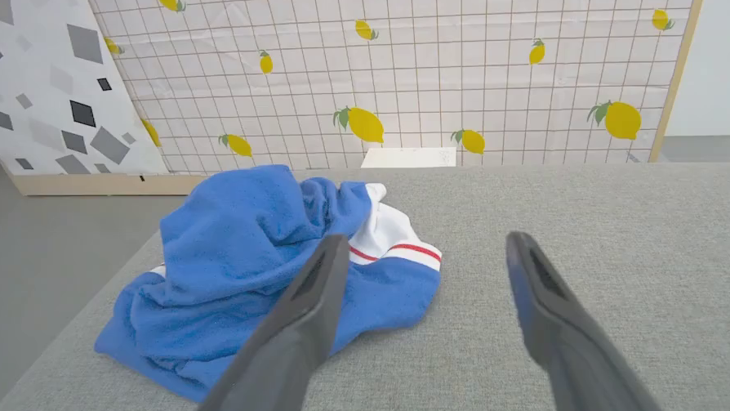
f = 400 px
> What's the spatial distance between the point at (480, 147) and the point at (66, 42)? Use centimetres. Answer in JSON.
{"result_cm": 101.5}
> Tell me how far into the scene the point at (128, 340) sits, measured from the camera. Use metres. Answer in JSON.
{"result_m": 0.272}
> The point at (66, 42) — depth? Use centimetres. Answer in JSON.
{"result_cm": 100.7}
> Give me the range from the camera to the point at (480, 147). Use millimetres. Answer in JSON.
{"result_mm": 958}
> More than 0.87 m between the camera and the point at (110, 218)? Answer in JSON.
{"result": true}
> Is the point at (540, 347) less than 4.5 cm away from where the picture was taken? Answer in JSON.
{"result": false}
